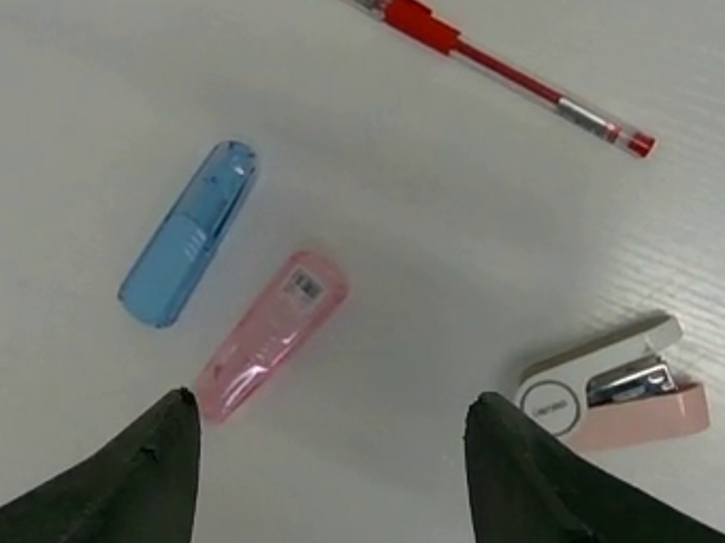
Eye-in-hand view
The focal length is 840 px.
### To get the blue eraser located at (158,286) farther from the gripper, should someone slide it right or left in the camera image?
left

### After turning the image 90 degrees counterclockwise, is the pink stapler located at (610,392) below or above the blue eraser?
above

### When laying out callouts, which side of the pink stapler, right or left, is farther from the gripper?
right

